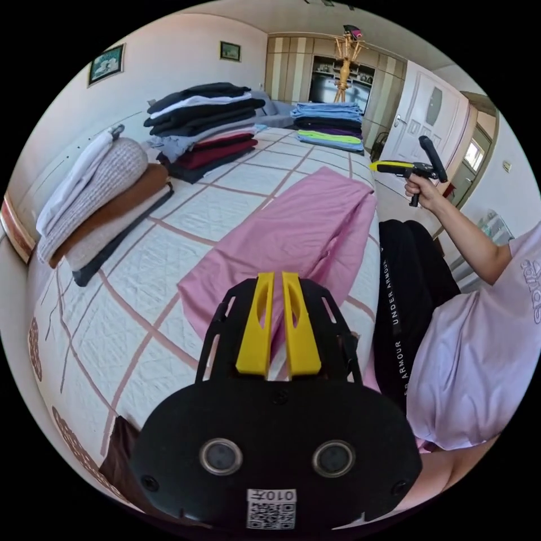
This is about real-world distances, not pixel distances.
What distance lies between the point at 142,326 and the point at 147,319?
0.018 meters

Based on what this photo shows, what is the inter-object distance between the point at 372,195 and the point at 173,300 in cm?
66.5

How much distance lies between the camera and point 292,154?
607 millimetres

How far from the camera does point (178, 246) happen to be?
0.309m

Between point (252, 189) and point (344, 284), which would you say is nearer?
point (344, 284)

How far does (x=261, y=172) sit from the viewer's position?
486mm

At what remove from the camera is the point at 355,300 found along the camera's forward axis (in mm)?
267

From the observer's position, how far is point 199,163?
1.428ft

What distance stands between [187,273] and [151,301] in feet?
0.301

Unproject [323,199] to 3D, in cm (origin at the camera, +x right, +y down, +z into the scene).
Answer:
(14.6, -21.5, 40.2)

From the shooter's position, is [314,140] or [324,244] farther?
[314,140]

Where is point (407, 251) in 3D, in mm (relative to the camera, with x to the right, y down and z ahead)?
(429, -78, 385)

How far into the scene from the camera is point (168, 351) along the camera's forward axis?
204 millimetres

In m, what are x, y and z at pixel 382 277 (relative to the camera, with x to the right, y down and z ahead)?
(0.341, 0.005, 0.418)

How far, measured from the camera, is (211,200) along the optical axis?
0.394m

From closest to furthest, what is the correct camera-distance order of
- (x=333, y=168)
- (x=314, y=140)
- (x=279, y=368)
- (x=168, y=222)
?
(x=279, y=368) < (x=168, y=222) < (x=333, y=168) < (x=314, y=140)

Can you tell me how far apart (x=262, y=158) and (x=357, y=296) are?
64.7 cm

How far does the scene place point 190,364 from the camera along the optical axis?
0.196 m

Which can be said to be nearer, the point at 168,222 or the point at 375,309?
the point at 375,309

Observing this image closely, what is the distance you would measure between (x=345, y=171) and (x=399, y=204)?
2019mm

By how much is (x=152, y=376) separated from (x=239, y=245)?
11.37 inches

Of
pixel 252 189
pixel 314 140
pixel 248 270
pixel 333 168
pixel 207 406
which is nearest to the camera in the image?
pixel 207 406

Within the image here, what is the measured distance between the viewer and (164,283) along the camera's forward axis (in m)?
0.265
